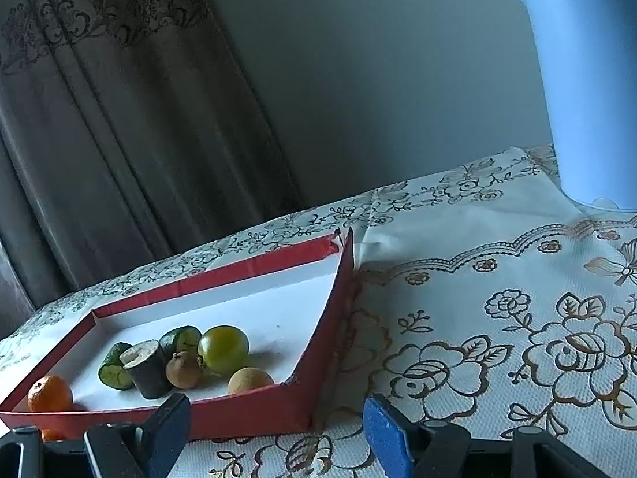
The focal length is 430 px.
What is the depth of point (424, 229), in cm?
38.1
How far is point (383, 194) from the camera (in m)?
0.519
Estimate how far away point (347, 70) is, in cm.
102.1
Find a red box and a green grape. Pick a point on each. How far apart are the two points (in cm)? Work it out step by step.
Red box: at (274, 291), depth ≈ 39.2 cm
Green grape: at (222, 348), depth ≈ 29.4 cm
Difference in the image plane ≈ 5.3 cm
Depth difference = 39.2 − 29.4 = 9.8 cm
Total distance = √(difference in the image plane² + depth difference²) = √(5.3² + 9.8²) = 11.1 cm
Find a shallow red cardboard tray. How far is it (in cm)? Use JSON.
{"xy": [280, 408], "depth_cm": 21.6}
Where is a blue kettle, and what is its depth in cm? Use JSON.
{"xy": [626, 118], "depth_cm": 22.8}
